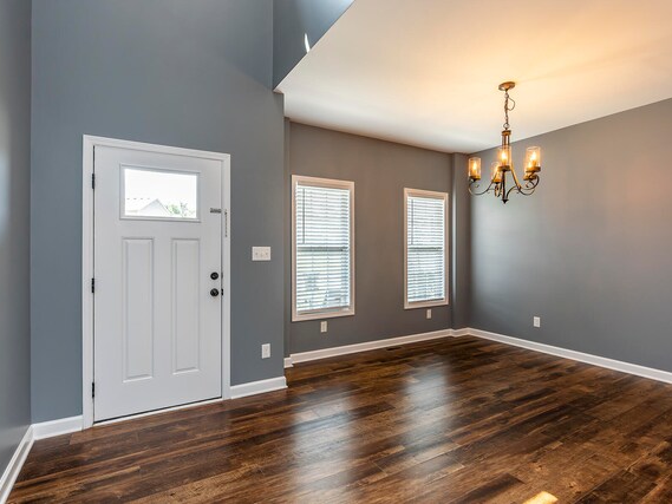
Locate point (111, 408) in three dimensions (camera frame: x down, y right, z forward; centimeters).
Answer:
(118, -168, 269)

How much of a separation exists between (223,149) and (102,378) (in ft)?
6.65

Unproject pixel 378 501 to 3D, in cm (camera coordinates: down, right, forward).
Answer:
(127, 22, 181)

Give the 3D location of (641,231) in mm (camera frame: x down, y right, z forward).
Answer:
(-206, 3132, 3623)

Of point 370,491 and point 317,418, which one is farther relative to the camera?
point 317,418

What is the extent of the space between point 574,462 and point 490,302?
3.14 meters

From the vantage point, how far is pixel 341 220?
4421 millimetres

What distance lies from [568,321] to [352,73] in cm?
374

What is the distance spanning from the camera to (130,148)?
2742 mm

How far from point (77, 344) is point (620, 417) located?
410cm

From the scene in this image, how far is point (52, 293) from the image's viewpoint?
252cm

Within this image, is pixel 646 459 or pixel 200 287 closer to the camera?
pixel 646 459

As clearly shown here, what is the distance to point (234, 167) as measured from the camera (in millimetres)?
3143

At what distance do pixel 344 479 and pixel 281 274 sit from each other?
1850 millimetres

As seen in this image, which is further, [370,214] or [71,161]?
[370,214]

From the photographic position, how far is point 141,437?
97.4 inches

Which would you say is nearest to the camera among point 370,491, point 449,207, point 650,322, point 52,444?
point 370,491

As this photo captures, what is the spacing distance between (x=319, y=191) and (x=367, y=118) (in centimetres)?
99

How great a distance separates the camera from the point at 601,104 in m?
3.55

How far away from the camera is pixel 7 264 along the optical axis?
6.78ft

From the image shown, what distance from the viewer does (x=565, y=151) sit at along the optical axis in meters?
4.24

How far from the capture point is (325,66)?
114 inches

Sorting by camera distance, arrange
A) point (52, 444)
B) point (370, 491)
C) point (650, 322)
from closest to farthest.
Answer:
point (370, 491), point (52, 444), point (650, 322)
